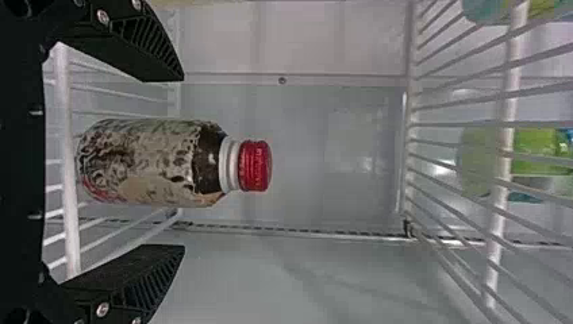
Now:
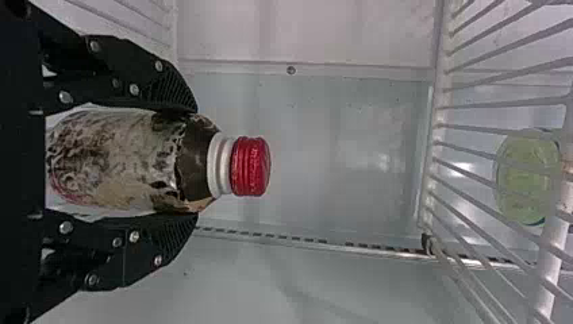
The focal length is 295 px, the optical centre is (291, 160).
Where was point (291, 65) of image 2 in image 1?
[282, 76]
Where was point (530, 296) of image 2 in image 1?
[484, 250]
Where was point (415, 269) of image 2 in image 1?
[399, 249]
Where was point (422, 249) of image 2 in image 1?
[404, 233]
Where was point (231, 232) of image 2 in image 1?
[233, 227]
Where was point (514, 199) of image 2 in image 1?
[470, 177]
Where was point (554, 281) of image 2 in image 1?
[500, 234]
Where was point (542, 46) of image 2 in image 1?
[492, 57]
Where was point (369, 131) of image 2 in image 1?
[353, 132]
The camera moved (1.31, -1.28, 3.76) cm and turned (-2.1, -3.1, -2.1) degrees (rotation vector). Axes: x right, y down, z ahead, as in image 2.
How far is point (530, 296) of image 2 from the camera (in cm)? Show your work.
In image 1: (484, 250)
Lens distortion: small
With the camera's turn undone = (484, 250) rotated by (2.1, 3.1, 2.1) degrees = (502, 249)
Shift in y = 249 - 296 = -47 px
Pixels from centre = 249 - 160 = 89 px
Depth = (focal length × move down - pixels from centre × move ahead) / shift = (295 × (-1.28) - 89 × 3.76) / (-47) = (-377.6 - 334.64) / (-47) = -712.24 / (-47) = 15.2 cm
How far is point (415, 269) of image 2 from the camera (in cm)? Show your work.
In image 1: (399, 249)
Lens distortion: small
With the camera's turn undone = (399, 249) rotated by (2.1, 3.1, 2.1) degrees = (413, 243)
Shift in y = 243 - 269 = -26 px
Pixels from centre = 243 - 160 = 83 px
Depth = (focal length × move down - pixels from centre × move ahead) / shift = (295 × (-1.28) - 83 × 3.76) / (-26) = (-377.6 - 312.08) / (-26) = -689.68 / (-26) = 26.5 cm
